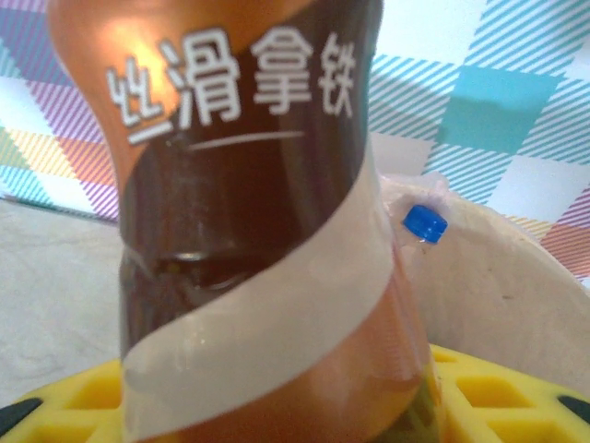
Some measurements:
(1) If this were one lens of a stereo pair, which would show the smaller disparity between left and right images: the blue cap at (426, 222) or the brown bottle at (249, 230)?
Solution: the blue cap
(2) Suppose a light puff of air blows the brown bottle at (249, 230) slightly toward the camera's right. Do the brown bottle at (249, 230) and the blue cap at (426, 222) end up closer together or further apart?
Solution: closer together
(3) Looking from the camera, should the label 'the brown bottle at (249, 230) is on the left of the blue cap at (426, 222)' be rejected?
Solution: no
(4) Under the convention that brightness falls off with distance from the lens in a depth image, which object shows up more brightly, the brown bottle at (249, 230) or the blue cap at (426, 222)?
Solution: the brown bottle
